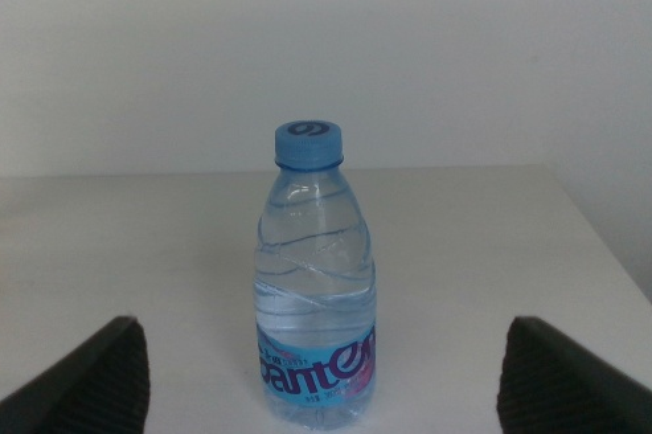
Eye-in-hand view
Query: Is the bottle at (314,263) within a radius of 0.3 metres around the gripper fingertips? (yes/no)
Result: yes
